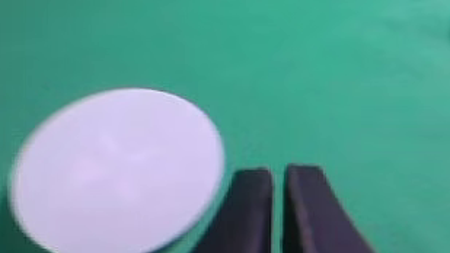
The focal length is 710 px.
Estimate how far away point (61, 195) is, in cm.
39.9
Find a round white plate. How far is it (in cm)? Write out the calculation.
Location: (117, 175)
Endpoints: (12, 175), (222, 175)
Apparent size = 222 - 12 = 210 px
Physical size: about 12.0 cm
Distance = focal length * physical size / apparent size = 710 * 12.0 / 210 = 40.6 cm
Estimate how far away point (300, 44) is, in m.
0.462
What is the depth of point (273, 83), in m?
0.441
